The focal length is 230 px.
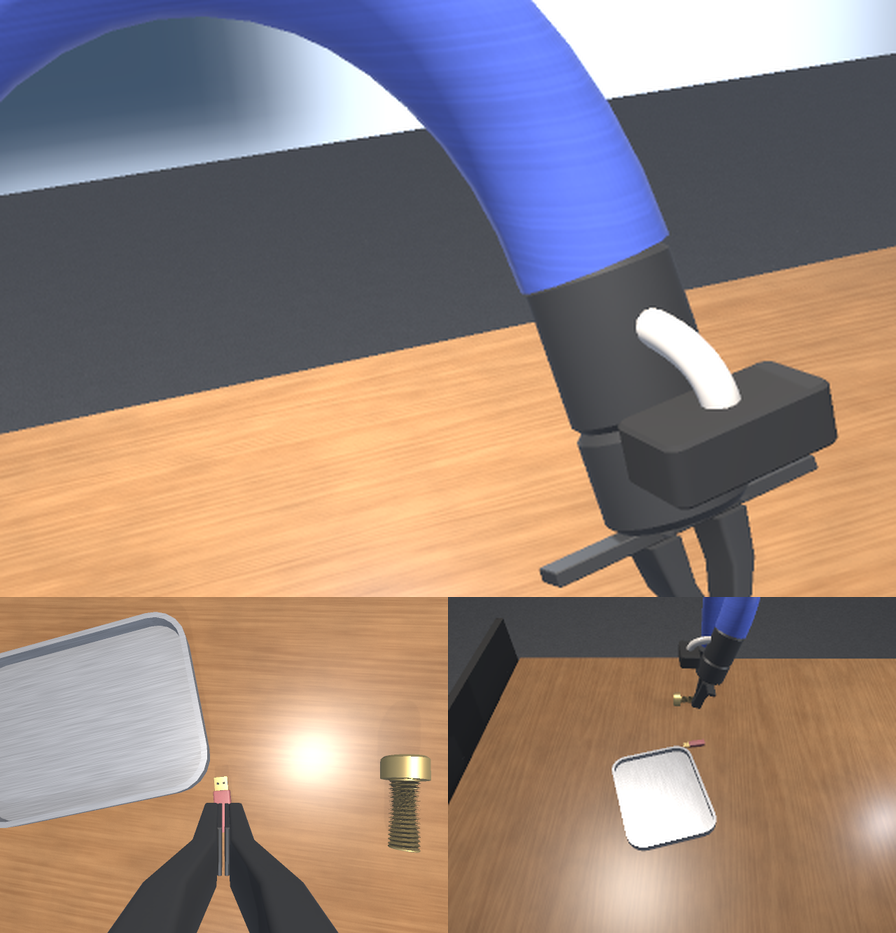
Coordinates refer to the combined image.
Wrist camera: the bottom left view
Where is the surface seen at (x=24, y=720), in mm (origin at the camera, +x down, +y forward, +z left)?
(-46, 235, 201)

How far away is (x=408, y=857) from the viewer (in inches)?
7.33

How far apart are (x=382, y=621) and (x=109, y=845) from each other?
0.321 metres

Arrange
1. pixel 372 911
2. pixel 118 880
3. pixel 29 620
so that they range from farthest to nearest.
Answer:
1. pixel 29 620
2. pixel 118 880
3. pixel 372 911

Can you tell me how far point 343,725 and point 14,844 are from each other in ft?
1.071

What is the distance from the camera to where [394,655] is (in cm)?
20.6

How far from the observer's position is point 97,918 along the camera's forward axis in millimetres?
207

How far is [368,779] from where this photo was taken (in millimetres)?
196

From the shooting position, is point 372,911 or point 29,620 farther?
point 29,620

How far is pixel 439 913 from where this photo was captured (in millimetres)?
180

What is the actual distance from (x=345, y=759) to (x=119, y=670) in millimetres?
227

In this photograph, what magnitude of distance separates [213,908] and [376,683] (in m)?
0.240

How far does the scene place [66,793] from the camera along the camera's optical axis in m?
0.221

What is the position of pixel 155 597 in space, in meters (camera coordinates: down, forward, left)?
(-0.172, 0.239, 0.071)

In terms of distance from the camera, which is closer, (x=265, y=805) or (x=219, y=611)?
(x=265, y=805)

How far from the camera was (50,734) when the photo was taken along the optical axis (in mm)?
230

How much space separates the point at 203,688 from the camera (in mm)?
221
